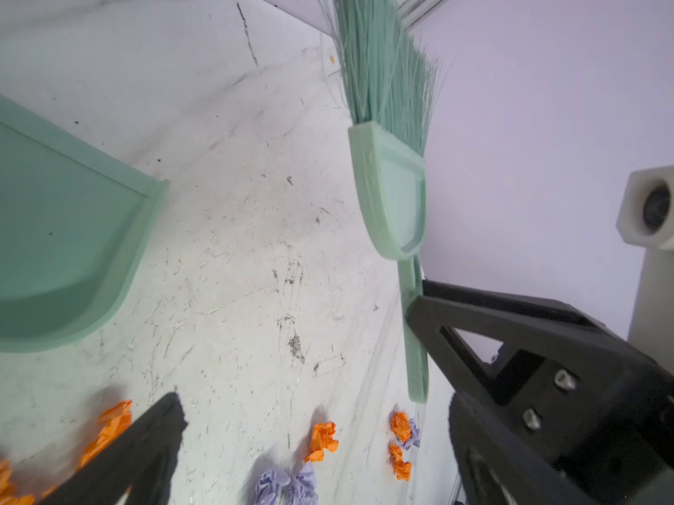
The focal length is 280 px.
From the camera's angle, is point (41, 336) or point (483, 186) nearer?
point (41, 336)

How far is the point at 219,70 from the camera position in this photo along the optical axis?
0.907ft

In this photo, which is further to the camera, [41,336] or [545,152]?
[545,152]

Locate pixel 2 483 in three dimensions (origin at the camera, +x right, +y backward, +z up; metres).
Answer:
(-0.151, -0.120, -0.098)

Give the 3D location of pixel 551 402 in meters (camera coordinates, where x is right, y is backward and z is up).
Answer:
(0.088, -0.124, -0.058)

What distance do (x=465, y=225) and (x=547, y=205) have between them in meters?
0.13

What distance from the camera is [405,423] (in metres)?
0.37

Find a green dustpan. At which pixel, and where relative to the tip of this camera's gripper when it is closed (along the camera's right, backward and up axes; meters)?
(22, 228), offset (-0.169, -0.054, 0.062)

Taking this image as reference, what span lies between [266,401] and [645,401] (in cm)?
22.9

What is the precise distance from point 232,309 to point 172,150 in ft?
0.43

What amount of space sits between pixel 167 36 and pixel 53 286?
0.705 feet

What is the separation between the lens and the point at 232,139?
273mm

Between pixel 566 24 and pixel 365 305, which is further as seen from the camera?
pixel 566 24

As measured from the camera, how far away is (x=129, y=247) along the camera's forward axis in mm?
187

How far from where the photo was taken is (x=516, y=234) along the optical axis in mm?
526

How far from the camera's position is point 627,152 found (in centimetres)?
42.6

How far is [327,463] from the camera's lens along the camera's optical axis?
11.12 inches

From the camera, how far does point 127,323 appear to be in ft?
0.58
